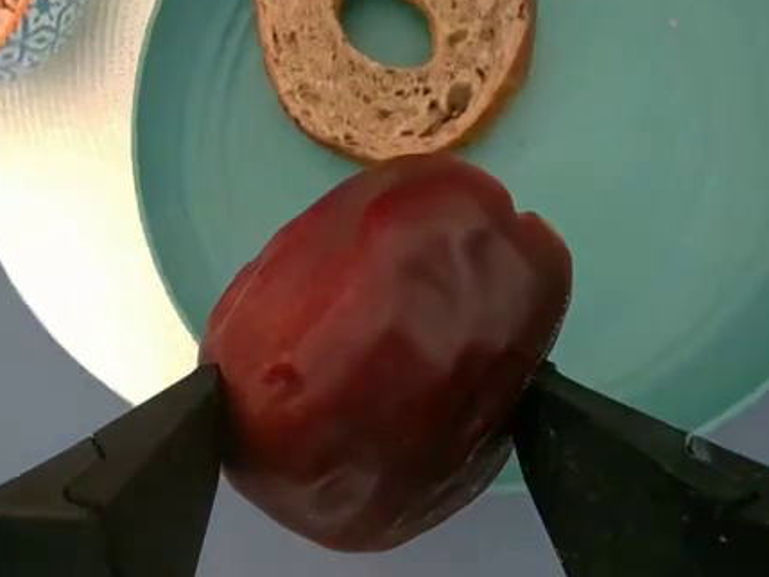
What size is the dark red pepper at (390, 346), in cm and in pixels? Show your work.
Actual size: about 6.9 cm
Edge pixels: (257, 505), (512, 202)
Size in pixels = sqrt((512 - 257)^2 + (505 - 202)^2) = 396 px
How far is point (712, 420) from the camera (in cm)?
18.2
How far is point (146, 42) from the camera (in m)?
0.22
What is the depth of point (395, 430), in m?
0.09
